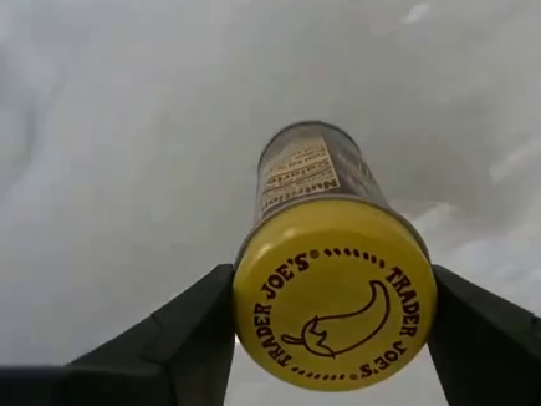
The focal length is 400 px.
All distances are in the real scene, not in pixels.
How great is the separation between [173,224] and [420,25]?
7.20 inches

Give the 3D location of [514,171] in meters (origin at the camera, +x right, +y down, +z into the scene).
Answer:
(0.127, -0.017, 0.202)

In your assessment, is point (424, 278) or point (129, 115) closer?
point (424, 278)

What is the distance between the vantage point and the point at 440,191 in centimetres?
21.4

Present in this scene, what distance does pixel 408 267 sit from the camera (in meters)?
0.087

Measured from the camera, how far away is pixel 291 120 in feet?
0.747

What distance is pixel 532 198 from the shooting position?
0.663 ft

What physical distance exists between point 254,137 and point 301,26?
65 mm

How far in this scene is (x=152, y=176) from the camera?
0.846ft

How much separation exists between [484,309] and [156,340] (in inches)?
2.38

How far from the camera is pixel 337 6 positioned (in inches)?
8.24

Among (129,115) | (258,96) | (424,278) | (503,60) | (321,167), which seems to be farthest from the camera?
(129,115)

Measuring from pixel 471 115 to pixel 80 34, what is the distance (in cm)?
23.1

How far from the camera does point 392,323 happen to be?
0.302ft

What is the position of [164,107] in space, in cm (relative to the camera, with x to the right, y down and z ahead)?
(-6.3, -5.7, 24.6)

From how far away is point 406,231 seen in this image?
0.091 metres

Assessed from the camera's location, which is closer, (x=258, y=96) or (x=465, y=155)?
(x=465, y=155)

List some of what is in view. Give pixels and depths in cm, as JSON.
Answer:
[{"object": "yellow lid", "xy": [333, 294], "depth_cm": 9.1}]
